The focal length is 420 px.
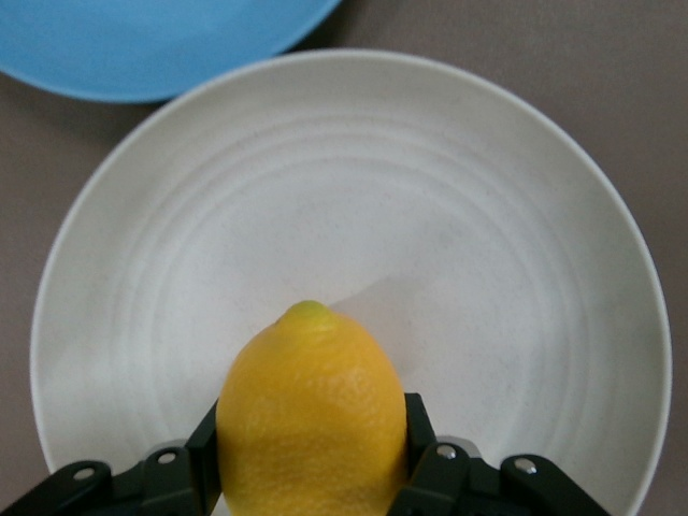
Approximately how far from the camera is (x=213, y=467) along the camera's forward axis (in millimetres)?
124

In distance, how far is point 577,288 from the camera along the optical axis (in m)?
0.154

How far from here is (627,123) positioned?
0.561 feet

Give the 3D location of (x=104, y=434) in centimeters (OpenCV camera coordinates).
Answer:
(-9.5, 6.9, 16.2)

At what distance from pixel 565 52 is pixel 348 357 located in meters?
0.153

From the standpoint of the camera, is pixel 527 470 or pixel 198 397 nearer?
pixel 527 470

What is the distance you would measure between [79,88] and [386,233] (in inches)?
5.00

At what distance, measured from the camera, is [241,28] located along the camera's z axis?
0.164 m

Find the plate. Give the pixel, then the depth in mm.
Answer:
(356,216), 168 mm

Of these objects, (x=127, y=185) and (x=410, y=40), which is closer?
(x=127, y=185)

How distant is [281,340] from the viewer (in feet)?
0.418

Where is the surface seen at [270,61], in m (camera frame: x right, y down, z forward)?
(-0.026, -0.068, 0.142)

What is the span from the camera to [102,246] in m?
0.155

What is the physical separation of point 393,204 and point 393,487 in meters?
0.100

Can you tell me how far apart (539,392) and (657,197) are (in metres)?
0.096

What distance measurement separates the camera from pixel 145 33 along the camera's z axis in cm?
17.0

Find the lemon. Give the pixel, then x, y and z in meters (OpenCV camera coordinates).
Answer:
(312,418), at (-0.010, 0.044, 0.115)

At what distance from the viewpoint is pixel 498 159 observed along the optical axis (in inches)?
6.14

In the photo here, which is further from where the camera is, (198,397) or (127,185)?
(198,397)
